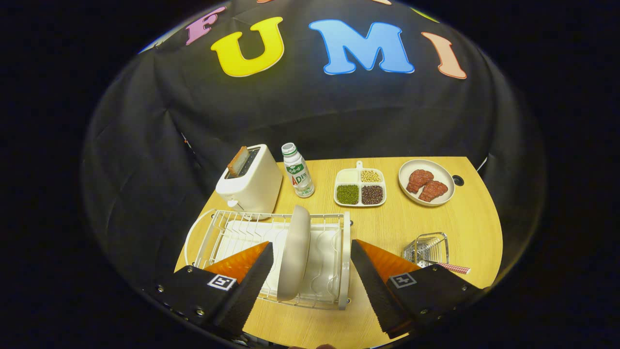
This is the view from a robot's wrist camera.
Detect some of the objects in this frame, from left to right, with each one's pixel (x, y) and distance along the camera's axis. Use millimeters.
bread slice: [235, 166], 403 mm
white toaster: [256, 188], 400 mm
white bottle: [296, 167], 414 mm
white dish rack: [325, 284], 278 mm
white divided tray: [349, 176], 524 mm
brown meat patty: [419, 178], 445 mm
metal wire basket: [427, 249], 266 mm
brown meat patty: [432, 189], 396 mm
white plate: [440, 174], 437 mm

